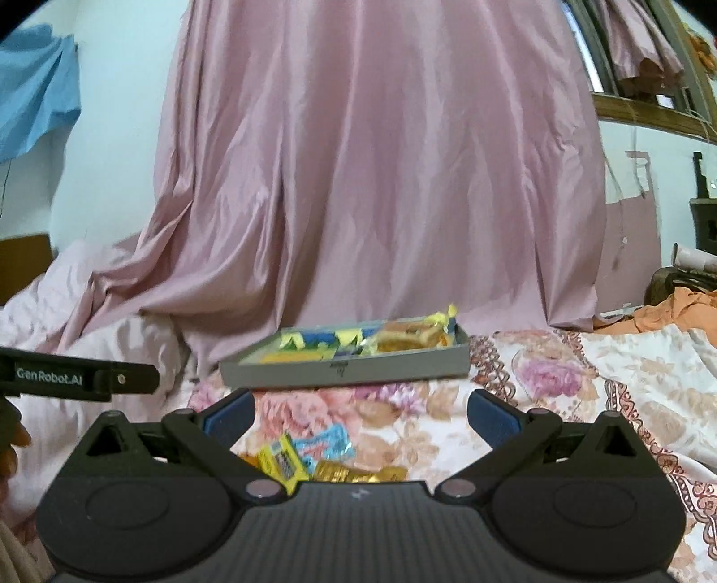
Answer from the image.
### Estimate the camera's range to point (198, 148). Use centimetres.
59

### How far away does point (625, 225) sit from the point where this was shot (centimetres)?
66

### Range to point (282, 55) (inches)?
22

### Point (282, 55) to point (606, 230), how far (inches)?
35

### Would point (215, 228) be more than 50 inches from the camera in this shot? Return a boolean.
false

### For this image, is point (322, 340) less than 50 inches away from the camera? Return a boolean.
true

